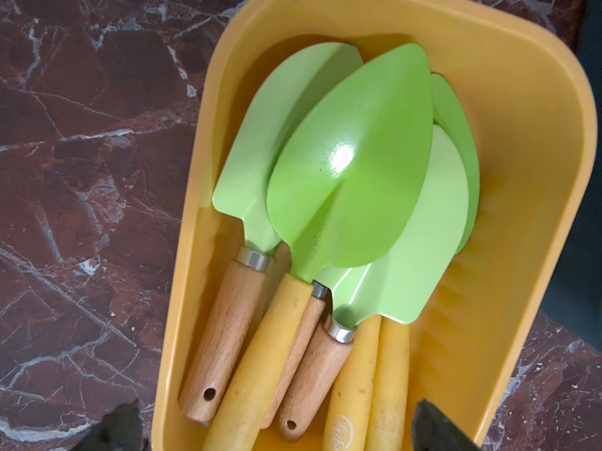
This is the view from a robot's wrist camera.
To line the gripper up with the yellow box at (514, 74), it needs to move 10 centimeters right.
On the wrist cam picture, the shovel at (315, 68) is away from where the fingers aim, vertically, by 9 centimeters up.
The arm's lateral step to align the jaws with the shovel at (315, 68) is 2 centimeters right.
The gap between the jaw tips and the yellow handle at (350, 400) is about 11 centimeters.
In the gripper's frame, the yellow box's up/down displacement from the approach line is 9 centimeters up.
